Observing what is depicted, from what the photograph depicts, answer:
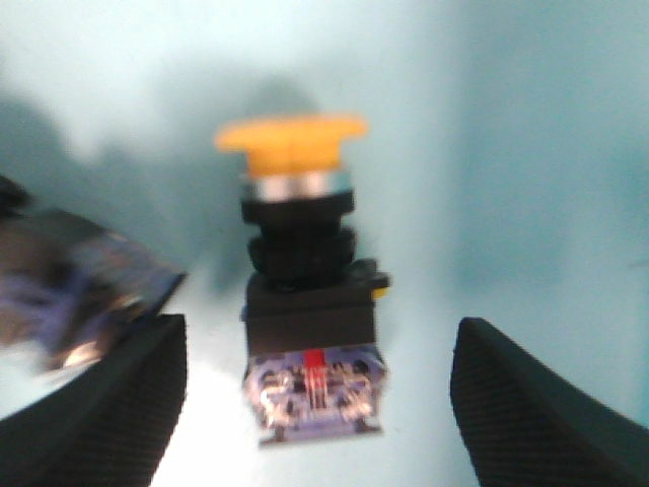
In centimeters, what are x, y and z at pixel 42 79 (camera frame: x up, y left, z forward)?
(4.7, 8.6, 15.5)

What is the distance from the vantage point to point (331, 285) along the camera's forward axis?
0.436 feet

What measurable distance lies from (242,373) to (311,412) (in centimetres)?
4.2

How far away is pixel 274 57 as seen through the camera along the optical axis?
15.7 cm

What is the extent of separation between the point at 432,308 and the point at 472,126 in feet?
0.203

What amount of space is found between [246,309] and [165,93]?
0.074 m

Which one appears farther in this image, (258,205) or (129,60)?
(129,60)

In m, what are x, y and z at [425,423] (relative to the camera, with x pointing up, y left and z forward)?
(-0.067, -0.037, 0.177)

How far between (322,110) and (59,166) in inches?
3.34

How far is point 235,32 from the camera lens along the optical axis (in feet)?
0.508

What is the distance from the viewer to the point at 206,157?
160 mm

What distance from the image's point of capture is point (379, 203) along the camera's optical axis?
6.49 inches

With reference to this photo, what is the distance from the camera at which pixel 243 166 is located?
16.1 cm

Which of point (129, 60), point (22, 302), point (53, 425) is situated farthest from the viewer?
point (129, 60)

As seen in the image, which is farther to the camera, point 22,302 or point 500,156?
point 500,156

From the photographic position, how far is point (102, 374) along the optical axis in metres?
0.085

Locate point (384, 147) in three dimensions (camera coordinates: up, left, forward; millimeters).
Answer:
(27, -21, 163)

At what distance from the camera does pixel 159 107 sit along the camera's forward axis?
157mm

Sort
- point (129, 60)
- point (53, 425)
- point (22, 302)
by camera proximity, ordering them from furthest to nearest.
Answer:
point (129, 60), point (22, 302), point (53, 425)

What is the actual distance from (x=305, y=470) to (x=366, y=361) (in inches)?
2.64

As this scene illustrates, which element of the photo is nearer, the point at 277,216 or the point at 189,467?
the point at 277,216

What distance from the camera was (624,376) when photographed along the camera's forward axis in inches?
6.80

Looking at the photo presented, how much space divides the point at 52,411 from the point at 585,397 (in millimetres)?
83
